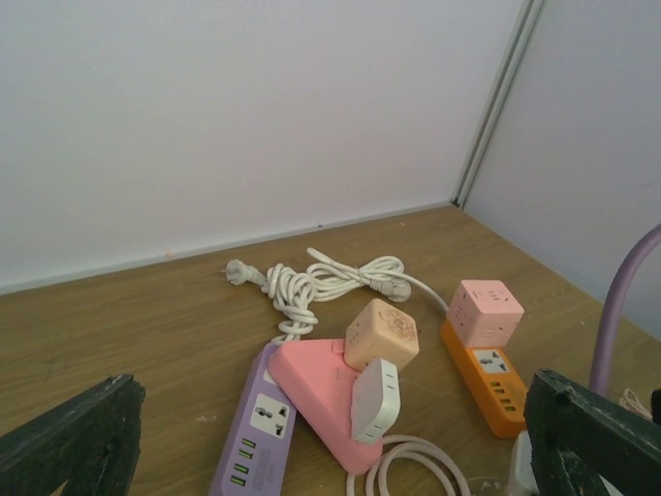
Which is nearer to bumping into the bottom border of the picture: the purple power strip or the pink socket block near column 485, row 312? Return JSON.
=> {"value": "the purple power strip"}
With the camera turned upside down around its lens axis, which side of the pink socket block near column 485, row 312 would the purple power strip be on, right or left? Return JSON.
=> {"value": "right"}
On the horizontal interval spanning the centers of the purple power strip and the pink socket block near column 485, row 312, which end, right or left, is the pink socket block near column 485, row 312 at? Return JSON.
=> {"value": "right"}
